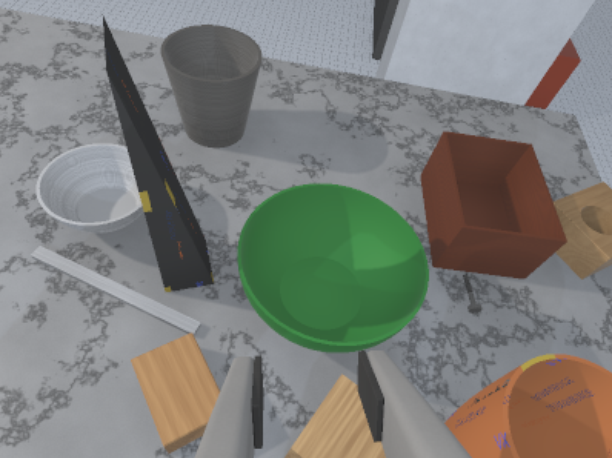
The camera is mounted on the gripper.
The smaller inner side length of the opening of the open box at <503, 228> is 7.4 cm.
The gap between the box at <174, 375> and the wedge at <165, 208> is 4.5 cm.
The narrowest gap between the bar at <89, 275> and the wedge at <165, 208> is 1.1 cm.
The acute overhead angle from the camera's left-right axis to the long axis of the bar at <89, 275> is 23 deg.
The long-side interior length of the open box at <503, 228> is 10.0 cm.
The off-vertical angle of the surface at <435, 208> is 0 deg.
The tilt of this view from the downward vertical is 39 deg.
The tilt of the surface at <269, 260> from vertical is 46 deg.
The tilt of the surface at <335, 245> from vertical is 49 deg.
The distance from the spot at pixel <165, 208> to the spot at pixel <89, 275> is 10.8 cm.
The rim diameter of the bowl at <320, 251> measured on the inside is 12.1 cm.
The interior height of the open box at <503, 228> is 5.1 cm.
